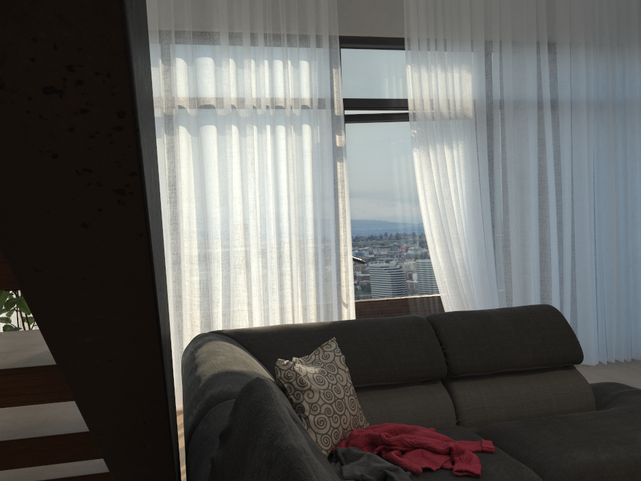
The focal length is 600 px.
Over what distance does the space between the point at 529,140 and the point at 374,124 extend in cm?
114

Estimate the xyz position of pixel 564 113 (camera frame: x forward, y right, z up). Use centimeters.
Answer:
(449, 181, 94)

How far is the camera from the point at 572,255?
4.65 metres

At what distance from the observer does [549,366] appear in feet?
8.61

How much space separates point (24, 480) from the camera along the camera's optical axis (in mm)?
1255

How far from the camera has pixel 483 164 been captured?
170 inches

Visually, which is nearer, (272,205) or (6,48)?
(6,48)

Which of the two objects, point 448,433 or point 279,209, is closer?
point 448,433

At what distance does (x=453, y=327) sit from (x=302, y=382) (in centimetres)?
84

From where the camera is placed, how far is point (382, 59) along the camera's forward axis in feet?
14.6

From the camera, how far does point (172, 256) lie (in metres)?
3.86

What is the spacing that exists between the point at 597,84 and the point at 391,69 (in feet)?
5.10

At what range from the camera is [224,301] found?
393 cm

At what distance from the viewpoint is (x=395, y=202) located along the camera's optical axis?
15.2ft

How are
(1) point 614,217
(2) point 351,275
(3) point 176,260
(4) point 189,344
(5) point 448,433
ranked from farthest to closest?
(1) point 614,217
(2) point 351,275
(3) point 176,260
(4) point 189,344
(5) point 448,433

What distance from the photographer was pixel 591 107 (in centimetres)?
455

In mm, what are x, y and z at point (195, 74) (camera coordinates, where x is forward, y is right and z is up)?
(3955, -821, 1092)

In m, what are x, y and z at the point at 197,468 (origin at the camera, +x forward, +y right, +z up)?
(1.30, -0.26, -0.49)

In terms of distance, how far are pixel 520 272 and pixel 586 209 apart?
2.24 feet

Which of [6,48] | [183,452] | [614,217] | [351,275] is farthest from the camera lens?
[614,217]

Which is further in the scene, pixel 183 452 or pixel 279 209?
pixel 279 209

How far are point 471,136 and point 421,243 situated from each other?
902 millimetres

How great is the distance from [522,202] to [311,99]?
1720 millimetres
